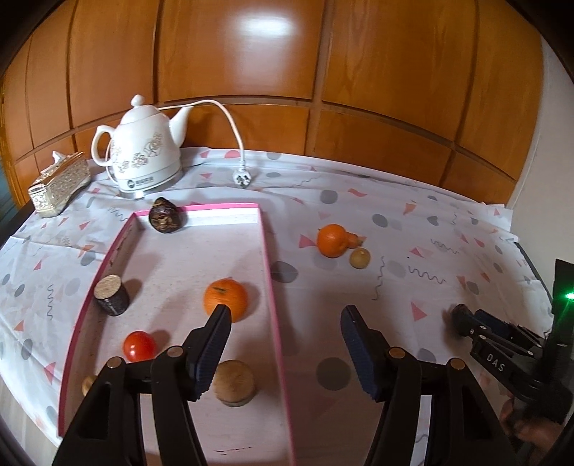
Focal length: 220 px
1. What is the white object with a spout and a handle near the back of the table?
It is a white kettle.
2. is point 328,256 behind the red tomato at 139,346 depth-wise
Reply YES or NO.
YES
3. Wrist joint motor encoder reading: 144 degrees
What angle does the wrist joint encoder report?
144 degrees
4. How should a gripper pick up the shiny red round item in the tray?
Gently, with a light grip.
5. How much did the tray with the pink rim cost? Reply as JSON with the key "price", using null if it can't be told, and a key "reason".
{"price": null, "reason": "The photo does not show what the tray cost."}
